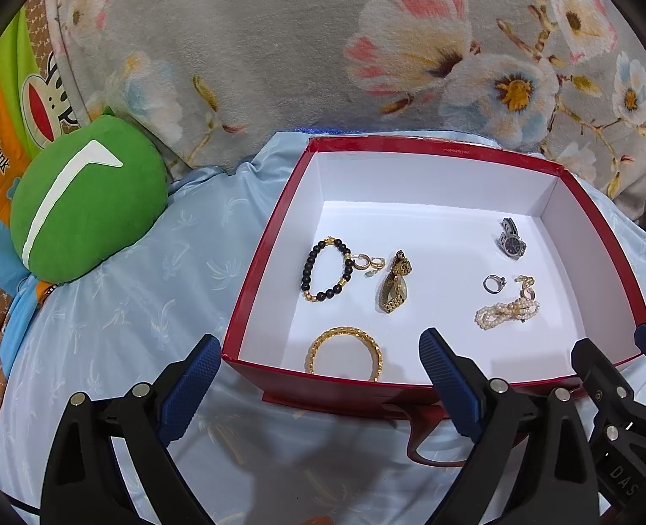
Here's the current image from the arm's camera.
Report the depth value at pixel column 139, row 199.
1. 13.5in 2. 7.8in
1
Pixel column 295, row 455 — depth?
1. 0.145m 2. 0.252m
1
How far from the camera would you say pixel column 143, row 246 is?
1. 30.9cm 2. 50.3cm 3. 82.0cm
1
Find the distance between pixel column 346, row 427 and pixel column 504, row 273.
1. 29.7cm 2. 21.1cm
2
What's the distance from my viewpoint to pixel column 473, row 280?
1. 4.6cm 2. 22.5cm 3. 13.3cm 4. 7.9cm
2
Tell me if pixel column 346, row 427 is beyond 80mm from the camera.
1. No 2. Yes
2
